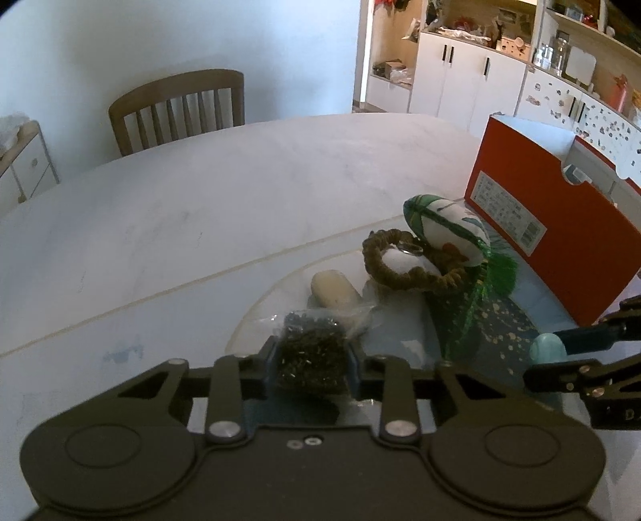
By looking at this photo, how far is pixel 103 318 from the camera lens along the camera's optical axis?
0.571 feet

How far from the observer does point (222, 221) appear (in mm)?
248

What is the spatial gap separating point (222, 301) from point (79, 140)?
97.8 cm

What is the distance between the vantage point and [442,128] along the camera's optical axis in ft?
1.506

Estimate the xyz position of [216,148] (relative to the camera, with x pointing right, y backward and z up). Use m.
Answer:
(-0.131, -0.348, 0.160)

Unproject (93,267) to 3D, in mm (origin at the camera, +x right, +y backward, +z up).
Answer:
(-194, -205, 3)

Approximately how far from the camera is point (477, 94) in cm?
151.3

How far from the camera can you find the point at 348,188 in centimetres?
29.3

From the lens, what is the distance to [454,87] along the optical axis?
164.1 centimetres

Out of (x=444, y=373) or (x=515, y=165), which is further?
(x=515, y=165)

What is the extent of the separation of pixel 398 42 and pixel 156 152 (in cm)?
269.3

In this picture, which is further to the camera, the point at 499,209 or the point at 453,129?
the point at 453,129

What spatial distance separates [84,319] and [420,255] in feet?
0.822

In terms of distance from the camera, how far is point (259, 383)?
9.1cm

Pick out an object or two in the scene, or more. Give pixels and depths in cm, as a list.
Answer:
- white marble table (200, 200): 27.0 cm
- patterned mat (405, 341): 17.7 cm
- wooden chair (178, 108): 74.6 cm

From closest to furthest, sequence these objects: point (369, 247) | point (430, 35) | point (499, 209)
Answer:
point (369, 247) < point (499, 209) < point (430, 35)

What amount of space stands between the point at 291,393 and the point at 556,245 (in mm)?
246

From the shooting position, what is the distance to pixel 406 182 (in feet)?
1.016
